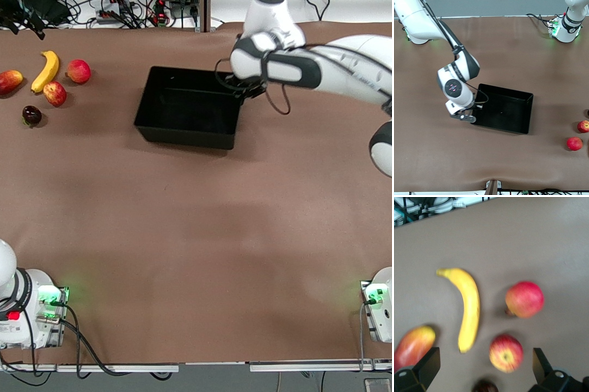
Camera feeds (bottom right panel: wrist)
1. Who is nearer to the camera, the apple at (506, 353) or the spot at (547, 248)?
The apple at (506, 353).
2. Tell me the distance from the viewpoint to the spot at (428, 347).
Roughly 13.2 inches.
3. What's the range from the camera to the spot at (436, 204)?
Roughly 14.3 inches.
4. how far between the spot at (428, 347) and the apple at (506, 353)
Roughly 6.5 inches.
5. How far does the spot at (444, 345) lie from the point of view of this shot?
Roughly 14.5 inches.
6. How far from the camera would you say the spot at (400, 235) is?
Roughly 14.3 inches.
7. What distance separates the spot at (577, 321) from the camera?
Roughly 14.5 inches.
